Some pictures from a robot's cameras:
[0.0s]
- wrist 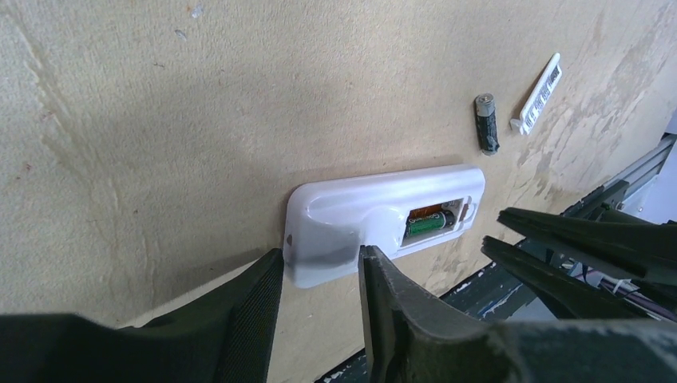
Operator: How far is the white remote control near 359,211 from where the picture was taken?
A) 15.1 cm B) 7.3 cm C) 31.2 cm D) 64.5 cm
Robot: A) 15.1 cm
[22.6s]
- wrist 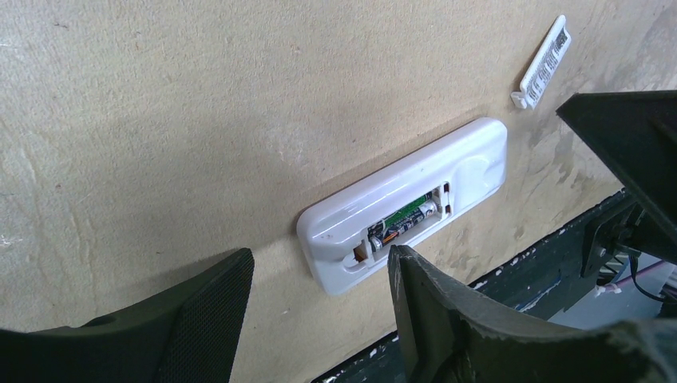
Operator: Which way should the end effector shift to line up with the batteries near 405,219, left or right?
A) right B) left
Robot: A) right
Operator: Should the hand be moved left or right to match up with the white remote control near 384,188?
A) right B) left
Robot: A) right
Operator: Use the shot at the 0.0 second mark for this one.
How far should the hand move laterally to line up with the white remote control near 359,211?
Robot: 1.5 cm to the right
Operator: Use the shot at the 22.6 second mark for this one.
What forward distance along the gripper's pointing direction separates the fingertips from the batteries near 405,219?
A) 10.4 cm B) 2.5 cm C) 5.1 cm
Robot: B) 2.5 cm
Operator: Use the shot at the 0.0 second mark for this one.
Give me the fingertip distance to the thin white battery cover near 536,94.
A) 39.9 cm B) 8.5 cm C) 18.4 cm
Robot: C) 18.4 cm
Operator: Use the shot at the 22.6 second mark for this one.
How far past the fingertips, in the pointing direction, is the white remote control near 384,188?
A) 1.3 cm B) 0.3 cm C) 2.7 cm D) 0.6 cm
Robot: C) 2.7 cm
